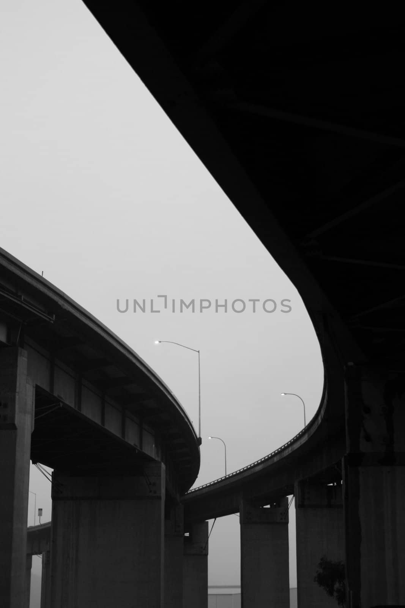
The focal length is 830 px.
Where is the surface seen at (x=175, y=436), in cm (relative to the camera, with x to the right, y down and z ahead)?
(-181, 876, 5475)

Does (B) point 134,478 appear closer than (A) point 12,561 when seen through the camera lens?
No

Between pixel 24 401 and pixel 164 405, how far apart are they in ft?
69.8

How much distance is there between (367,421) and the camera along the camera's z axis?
19531 millimetres

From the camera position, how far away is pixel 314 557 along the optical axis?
184ft

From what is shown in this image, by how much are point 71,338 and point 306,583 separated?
32991 mm

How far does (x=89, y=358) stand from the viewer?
111ft

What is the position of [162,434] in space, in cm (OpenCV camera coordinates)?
(-255, 836, 5284)

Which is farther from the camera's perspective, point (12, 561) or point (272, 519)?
point (272, 519)

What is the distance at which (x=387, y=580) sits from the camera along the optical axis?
720 inches

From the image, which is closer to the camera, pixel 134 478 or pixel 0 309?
pixel 0 309

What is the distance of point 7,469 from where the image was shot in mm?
23188

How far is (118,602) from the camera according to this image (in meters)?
46.7

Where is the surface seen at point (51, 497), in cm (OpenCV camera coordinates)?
(-920, 1176, 5034)

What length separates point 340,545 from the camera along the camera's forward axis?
187 feet

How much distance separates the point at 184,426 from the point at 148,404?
717cm

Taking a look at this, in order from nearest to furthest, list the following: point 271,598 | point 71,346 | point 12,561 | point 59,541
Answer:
point 12,561, point 71,346, point 59,541, point 271,598

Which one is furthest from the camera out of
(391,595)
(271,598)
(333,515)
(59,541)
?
(271,598)

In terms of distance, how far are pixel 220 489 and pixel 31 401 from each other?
54.0 meters

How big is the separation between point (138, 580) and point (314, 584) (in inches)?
572

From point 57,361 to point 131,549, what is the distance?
20.6 metres

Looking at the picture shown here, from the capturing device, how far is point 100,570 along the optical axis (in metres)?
47.6

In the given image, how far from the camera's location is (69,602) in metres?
47.4
